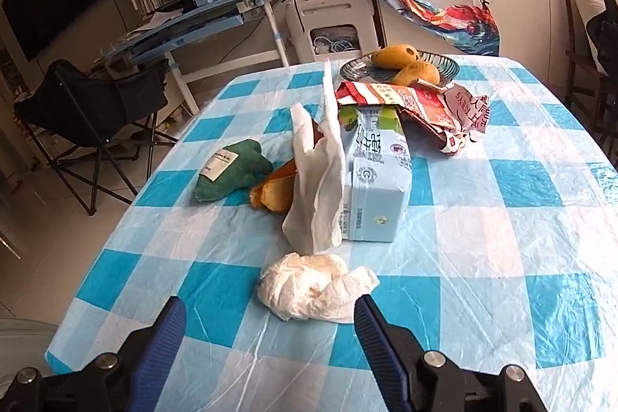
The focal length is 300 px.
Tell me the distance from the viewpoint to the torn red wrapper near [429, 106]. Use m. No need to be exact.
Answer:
roughly 0.21 metres
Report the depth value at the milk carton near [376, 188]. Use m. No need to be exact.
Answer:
roughly 0.14 metres
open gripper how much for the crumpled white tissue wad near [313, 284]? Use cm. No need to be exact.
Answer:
roughly 3 centimetres
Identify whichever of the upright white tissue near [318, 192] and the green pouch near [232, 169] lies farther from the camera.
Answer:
the green pouch
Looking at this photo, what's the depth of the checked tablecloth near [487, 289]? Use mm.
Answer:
roughly 127 millimetres
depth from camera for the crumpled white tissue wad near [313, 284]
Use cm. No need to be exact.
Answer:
roughly 15 centimetres
